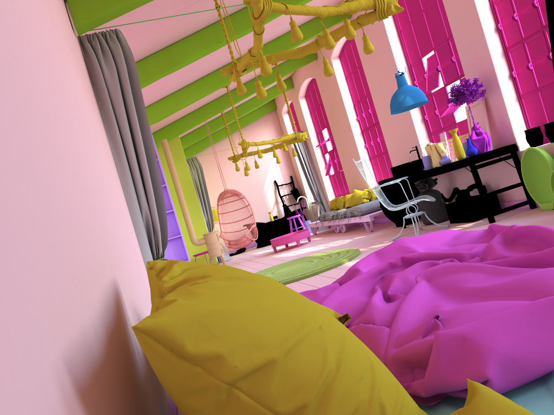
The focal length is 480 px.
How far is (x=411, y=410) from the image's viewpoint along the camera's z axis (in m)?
1.07

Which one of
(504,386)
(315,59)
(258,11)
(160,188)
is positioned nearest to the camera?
(504,386)

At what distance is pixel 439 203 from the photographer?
23.1 ft

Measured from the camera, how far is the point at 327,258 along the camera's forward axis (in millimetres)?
6428

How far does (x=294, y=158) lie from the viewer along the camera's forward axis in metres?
14.4

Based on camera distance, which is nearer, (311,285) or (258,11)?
(258,11)

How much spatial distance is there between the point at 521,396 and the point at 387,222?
8364 millimetres

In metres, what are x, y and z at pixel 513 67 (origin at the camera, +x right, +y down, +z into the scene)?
(2.84, -1.75, 5.78)

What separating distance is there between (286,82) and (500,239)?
11.0 metres

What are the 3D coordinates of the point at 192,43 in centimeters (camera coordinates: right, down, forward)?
(-104, -210, 593)

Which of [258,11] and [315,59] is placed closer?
[258,11]

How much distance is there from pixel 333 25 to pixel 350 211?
3.43 metres

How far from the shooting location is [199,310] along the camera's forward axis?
2.87 feet

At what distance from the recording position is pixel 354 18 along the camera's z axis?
339 inches

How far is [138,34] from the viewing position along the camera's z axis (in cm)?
508

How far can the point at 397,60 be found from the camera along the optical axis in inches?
307

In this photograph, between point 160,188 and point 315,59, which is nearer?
point 160,188

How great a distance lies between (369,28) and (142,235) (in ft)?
20.0

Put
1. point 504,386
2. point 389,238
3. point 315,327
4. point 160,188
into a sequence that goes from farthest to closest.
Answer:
1. point 389,238
2. point 160,188
3. point 504,386
4. point 315,327

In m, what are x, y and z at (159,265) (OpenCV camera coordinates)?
(-0.39, 0.18, 1.61)

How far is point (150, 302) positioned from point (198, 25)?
12.7 ft

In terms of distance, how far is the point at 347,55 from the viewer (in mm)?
9765

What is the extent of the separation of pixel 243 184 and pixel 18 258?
13.7 metres
